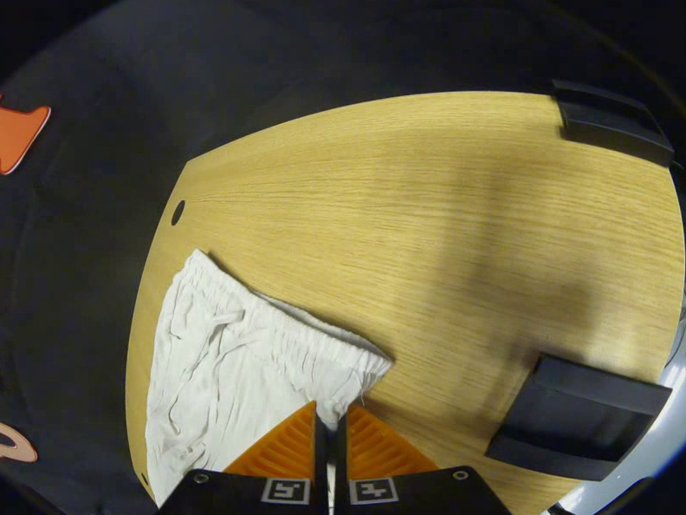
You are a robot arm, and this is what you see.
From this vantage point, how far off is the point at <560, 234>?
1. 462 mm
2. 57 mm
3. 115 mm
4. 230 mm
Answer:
3
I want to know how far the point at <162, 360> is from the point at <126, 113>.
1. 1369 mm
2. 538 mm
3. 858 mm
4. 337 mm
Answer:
2
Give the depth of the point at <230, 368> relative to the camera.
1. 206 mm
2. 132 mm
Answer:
1
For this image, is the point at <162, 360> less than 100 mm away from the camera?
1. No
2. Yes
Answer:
1
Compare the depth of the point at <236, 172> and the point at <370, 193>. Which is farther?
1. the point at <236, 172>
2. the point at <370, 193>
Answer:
1
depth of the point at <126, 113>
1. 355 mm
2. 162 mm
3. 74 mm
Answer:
1
